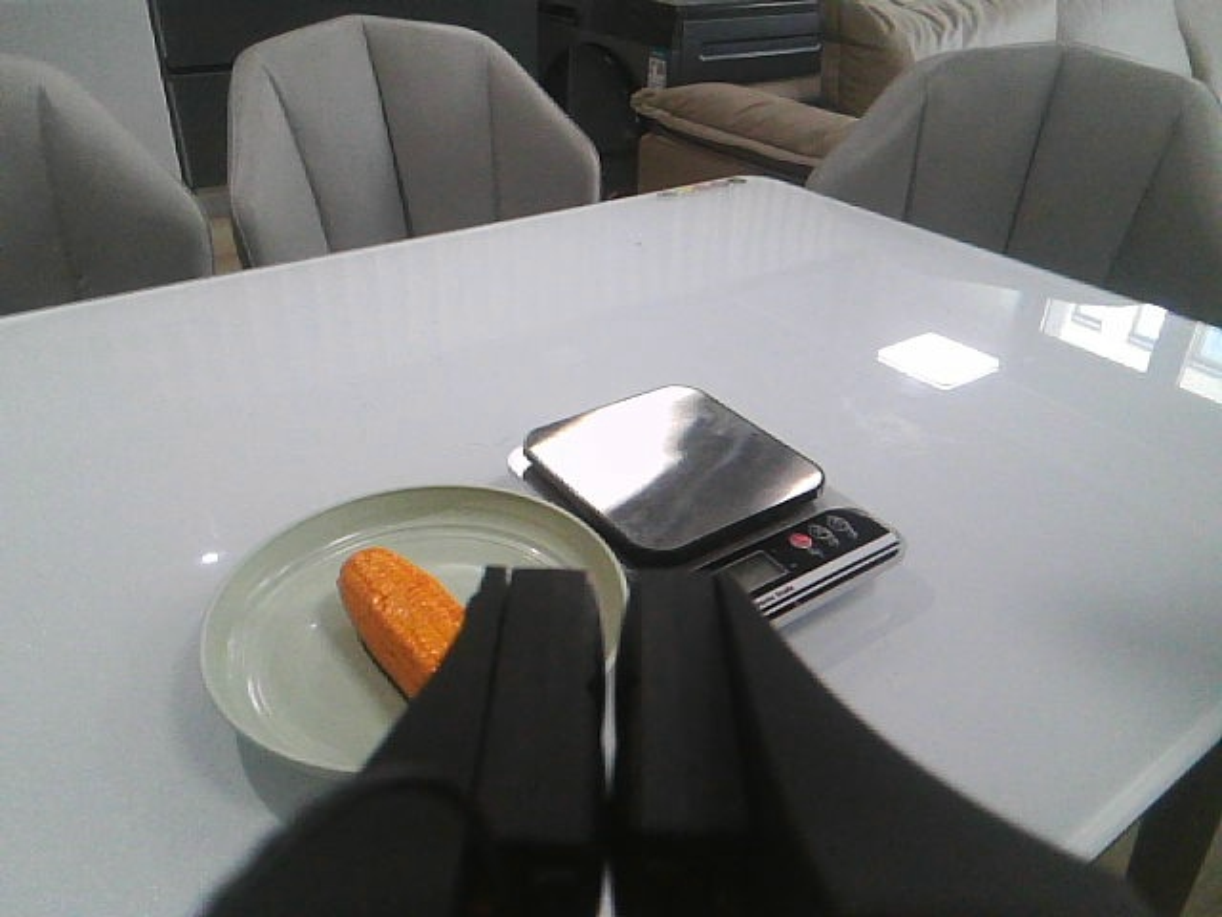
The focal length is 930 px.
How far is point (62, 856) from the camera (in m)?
0.36
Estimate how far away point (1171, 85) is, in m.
1.02
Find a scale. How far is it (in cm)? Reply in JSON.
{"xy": [690, 488], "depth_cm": 51.8}
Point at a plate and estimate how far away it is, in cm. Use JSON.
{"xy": [291, 677], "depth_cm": 42.5}
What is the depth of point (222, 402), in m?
0.67
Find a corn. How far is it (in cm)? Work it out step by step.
Location: (405, 616)
Edges: (365, 643), (432, 575)
Size in the image = sqrt((432 - 365)**2 + (643 - 575)**2) = 95 px
True size ~ 4.1 cm
Distance from the camera = focal length * true size / size in the image = 930 * 4.1 / 95 = 40.1 cm
